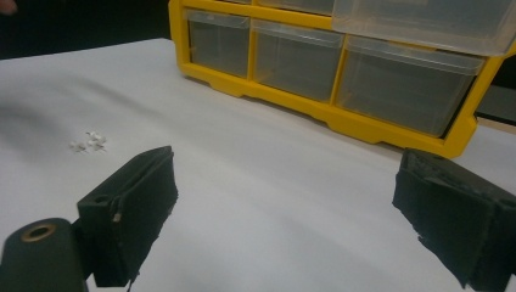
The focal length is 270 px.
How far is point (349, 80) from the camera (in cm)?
29.3
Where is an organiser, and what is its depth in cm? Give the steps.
Location: (298, 73)
Edge pixels: (287, 91), (298, 27)
Size in pixels = √((298 - 287)² + (91 - 27)²) = 65 px
Actual size ≈ 7.9 cm
Distance from the camera = focal length × actual size / size in pixels = 270 × 7.9 / 65 = 32.8 cm
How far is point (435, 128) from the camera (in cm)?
26.4
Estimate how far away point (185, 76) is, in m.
0.445
